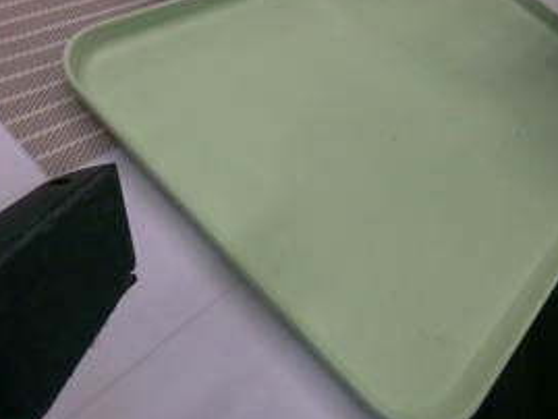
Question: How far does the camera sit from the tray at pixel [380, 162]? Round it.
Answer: Roughly 26 cm.

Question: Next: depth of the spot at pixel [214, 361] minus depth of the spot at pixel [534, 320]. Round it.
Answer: Roughly -4 cm.

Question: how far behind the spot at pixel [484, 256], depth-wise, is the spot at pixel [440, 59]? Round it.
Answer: Roughly 9 cm.

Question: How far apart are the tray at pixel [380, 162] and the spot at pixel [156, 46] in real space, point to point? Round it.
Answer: Roughly 14 cm.

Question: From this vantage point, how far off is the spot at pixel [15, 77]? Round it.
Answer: Roughly 24 cm.

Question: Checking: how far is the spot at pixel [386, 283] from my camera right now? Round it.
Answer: Roughly 22 cm.

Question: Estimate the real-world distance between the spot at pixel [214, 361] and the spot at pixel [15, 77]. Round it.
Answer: Roughly 18 cm.

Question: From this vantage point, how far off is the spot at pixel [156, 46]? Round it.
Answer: Roughly 27 cm.

